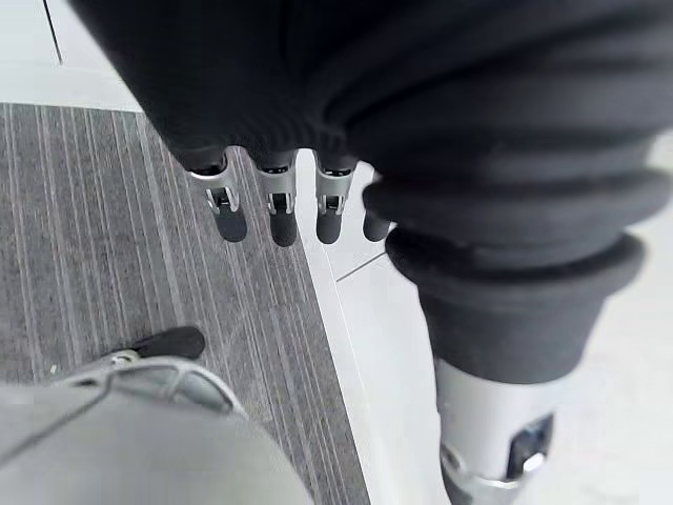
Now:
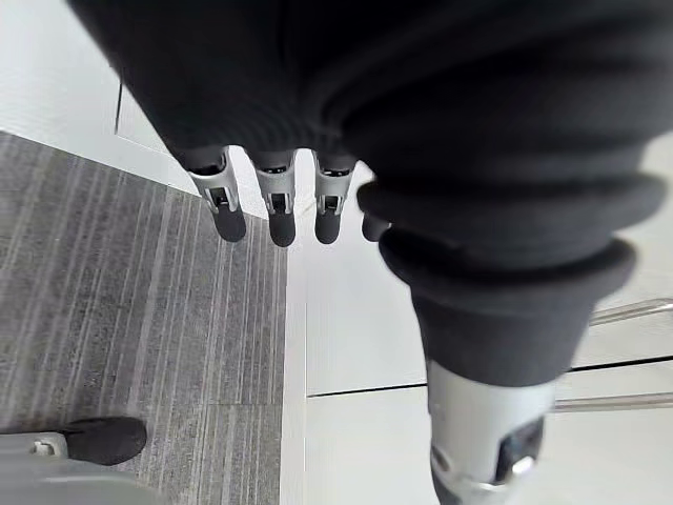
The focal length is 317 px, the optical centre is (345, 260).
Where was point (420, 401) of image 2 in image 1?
hidden
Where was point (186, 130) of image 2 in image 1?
on the gripper
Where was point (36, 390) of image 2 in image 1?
[92, 328]
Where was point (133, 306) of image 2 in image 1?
[147, 239]
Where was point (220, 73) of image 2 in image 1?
on the gripper
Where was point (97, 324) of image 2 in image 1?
[122, 262]
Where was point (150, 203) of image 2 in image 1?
[124, 134]
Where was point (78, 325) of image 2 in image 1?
[105, 266]
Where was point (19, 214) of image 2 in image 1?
[7, 176]
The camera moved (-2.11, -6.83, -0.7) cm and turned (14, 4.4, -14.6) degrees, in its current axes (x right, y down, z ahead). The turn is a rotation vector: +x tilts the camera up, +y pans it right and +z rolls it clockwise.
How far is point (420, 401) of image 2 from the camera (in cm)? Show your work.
Match in image 1: hidden, so can't triangulate
Estimated depth ~ 41.9 cm
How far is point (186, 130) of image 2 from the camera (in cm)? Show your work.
Match in image 1: it moves with the camera, so can't triangulate
Estimated depth ~ 7.9 cm
